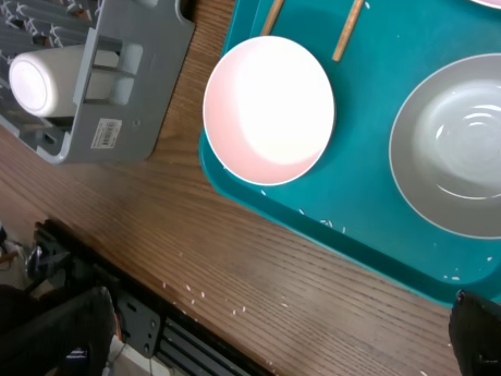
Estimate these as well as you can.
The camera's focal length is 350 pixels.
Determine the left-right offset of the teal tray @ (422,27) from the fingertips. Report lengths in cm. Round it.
For the teal tray @ (422,27): 11 centimeters to the right.

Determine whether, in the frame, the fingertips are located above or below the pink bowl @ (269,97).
In the frame, the fingertips are below the pink bowl @ (269,97).

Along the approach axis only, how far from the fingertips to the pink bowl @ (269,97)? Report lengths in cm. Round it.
24 centimeters along the approach axis.

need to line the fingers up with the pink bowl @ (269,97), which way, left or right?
Left, judging by the image.

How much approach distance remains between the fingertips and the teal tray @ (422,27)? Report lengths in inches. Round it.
The teal tray @ (422,27) is 9 inches ahead.

